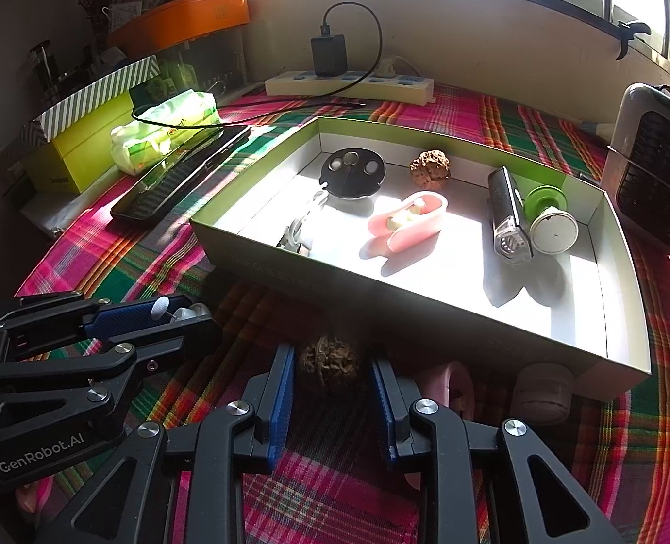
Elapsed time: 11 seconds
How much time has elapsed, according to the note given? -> The elapsed time is 11 seconds.
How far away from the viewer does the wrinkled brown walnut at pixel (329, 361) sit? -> I'd say 0.107 m.
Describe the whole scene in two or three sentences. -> A shallow box with a green rim and white interior sits on a colorful plaid tablecloth, holding a walnut, a pink object, a round black object and a few other small items. Dark gripper jaws reach in from the bottom around another walnut in front of the box, and a second black gripper is at the left. Behind the box are a white power strip with a black plug, a green and white soft package and a black tray.
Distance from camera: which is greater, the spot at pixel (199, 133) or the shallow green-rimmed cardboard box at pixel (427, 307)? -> The spot at pixel (199, 133) is farther.
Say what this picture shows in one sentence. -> The picture shows black robotic grippers working at a plaid-covered table, with one positioned around a walnut in front of an open box of small objects.
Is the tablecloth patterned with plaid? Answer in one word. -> Yes
